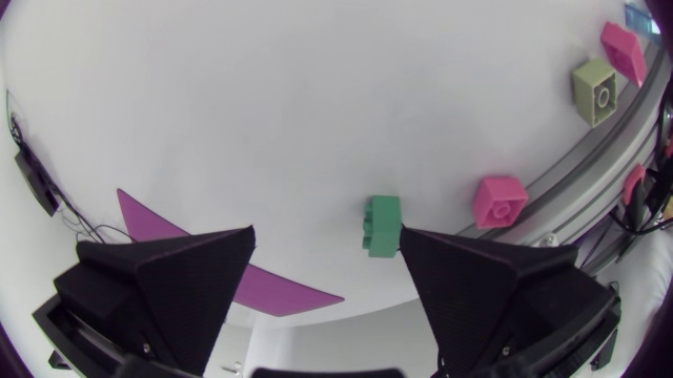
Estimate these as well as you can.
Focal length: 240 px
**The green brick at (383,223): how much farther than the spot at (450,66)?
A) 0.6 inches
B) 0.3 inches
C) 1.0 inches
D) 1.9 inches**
D

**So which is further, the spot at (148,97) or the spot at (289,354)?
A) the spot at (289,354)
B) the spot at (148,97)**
A

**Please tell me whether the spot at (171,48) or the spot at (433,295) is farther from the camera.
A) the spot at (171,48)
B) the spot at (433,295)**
A

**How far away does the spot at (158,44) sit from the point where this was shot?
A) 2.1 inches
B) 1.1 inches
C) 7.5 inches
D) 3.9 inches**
D

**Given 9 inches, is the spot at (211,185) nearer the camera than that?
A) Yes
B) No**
A

